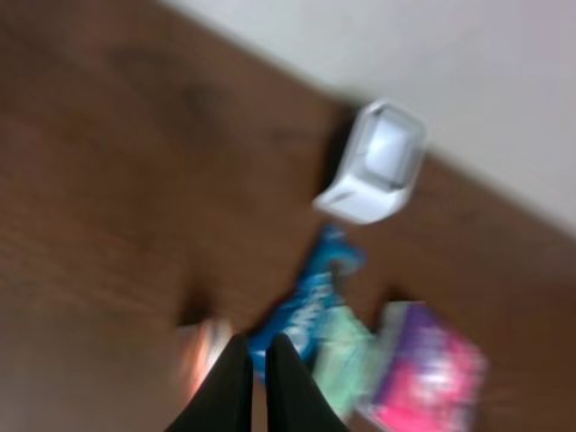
| shallower of the spot at pixel [117, 379] and the spot at pixel [298, 264] | spot at pixel [117, 379] |
| viewer distance to the spot at pixel [492, 415] (inches) | 22.8 |
| nearer to lens (the spot at pixel [154, 286] / the spot at pixel [461, 228]) | spot at pixel [154, 286] |
| sensor-to-spot at pixel [533, 283] distance (inches) | 27.9 |
| the spot at pixel [168, 181] depth (inches) | 15.7 |
| point-to-point distance the spot at pixel [154, 286]–the spot at pixel [533, 283] (inches) | 25.7 |
